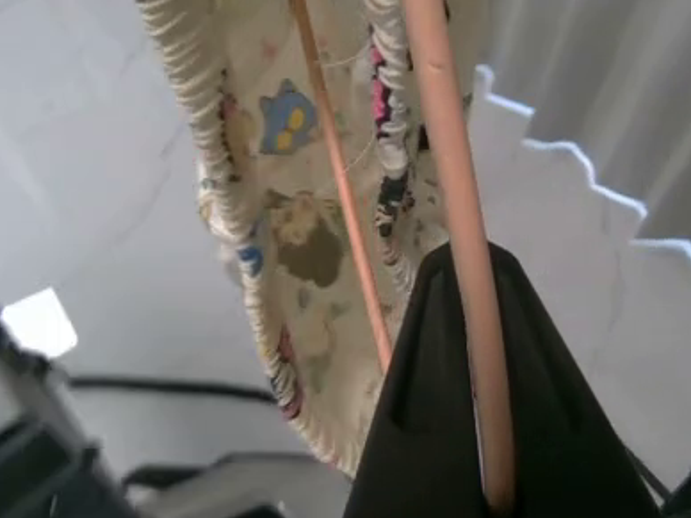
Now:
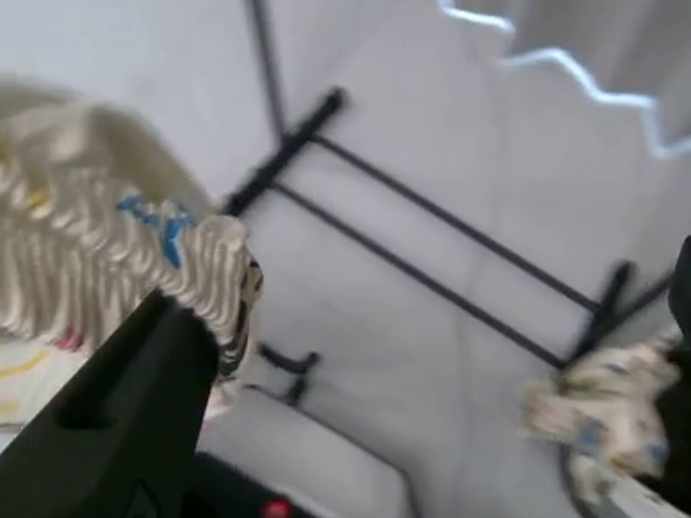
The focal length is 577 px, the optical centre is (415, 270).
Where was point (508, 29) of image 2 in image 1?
[644, 213]
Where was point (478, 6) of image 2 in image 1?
[619, 187]
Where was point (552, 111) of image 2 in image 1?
[669, 297]
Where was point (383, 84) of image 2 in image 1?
[517, 233]
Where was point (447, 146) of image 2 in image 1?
[561, 302]
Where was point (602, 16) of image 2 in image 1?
out of view
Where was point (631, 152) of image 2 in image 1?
out of view
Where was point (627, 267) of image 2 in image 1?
out of view
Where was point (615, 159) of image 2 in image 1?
out of view
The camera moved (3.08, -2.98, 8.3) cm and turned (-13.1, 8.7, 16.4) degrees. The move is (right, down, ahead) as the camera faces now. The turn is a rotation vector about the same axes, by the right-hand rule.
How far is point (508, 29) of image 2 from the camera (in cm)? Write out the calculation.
In image 1: (644, 213)
Lens distortion: small
Without the rotation = (644, 213) rotated by (13.1, -8.7, -16.4) degrees = (515, 29)
Parallax in x = 515 - 508 = 7 px, too small to triangulate
Estimated depth: about 137.7 cm
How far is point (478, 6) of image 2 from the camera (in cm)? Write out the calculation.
In image 1: (619, 187)
Lens distortion: small
Without the rotation = (619, 187) rotated by (13.1, -8.7, -16.4) degrees = (485, 8)
Parallax in x = 485 - 478 = 7 px, too small to triangulate
Estimated depth: about 139.5 cm
